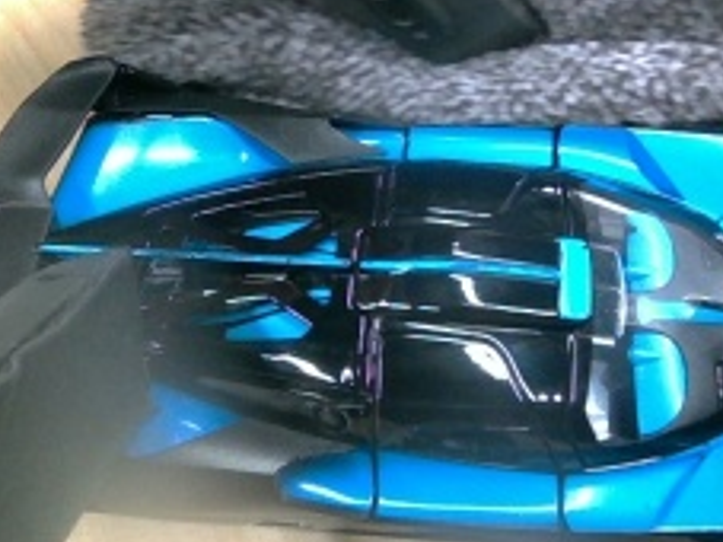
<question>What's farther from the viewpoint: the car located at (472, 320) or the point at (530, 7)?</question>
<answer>The point at (530, 7).</answer>
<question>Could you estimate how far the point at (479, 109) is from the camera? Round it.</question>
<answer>12 centimeters.</answer>
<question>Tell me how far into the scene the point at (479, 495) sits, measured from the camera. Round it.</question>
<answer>9 centimeters.</answer>
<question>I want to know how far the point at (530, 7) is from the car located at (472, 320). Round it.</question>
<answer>6 centimeters.</answer>
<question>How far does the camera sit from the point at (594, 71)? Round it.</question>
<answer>11 centimeters.</answer>
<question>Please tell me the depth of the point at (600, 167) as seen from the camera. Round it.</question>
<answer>11 centimeters.</answer>
